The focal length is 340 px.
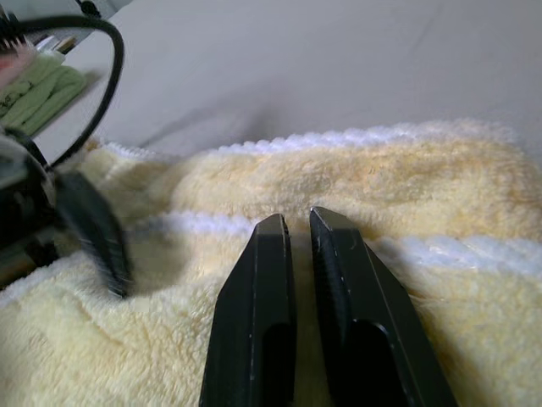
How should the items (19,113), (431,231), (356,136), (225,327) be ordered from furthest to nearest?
(19,113)
(356,136)
(431,231)
(225,327)

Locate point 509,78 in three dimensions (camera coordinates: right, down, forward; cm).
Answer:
(8.2, -4.4, 11.6)

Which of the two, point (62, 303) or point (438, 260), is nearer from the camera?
point (438, 260)

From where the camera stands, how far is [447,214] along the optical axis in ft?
0.275

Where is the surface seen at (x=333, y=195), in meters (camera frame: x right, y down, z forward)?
(0.019, -0.003, 0.103)

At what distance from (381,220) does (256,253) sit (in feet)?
0.130

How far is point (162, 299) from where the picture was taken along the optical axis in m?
0.091

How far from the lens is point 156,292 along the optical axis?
9.7 centimetres

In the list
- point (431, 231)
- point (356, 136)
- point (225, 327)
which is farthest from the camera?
point (356, 136)

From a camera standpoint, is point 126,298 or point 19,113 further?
point 19,113

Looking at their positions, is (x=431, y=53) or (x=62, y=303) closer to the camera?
(x=62, y=303)

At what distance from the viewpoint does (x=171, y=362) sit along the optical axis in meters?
0.075

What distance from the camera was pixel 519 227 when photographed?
0.073 m

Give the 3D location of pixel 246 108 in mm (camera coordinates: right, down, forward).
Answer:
(-15, -56, 191)

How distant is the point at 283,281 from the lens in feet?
0.214

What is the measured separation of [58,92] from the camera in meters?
0.382

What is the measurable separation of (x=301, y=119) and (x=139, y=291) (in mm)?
102

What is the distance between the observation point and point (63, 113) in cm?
37.3

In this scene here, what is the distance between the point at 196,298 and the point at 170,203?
0.174 feet

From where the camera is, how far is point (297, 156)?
0.113 metres

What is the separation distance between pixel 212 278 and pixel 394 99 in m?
0.101

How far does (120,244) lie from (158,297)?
0.098ft

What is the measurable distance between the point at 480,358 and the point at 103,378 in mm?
82
